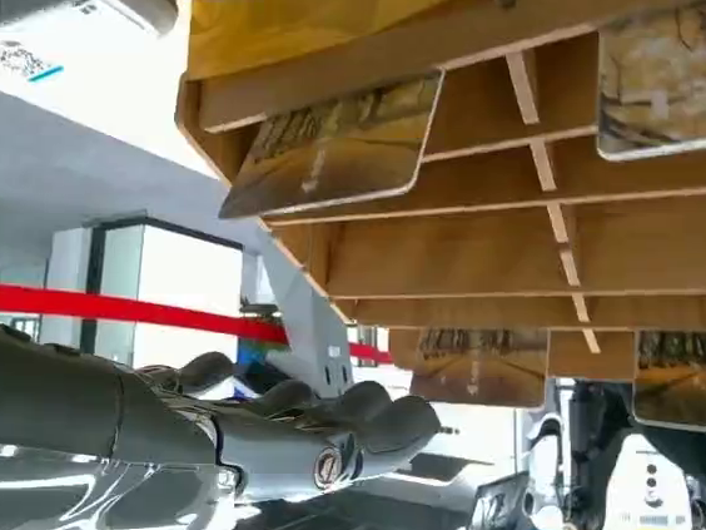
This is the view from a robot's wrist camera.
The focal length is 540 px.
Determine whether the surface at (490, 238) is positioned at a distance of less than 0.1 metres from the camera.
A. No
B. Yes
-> A. No
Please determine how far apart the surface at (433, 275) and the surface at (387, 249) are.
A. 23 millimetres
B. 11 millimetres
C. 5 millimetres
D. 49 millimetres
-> A. 23 millimetres
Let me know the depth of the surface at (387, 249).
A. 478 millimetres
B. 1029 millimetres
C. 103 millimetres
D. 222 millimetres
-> D. 222 millimetres
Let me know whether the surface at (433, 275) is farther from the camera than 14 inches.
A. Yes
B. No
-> B. No
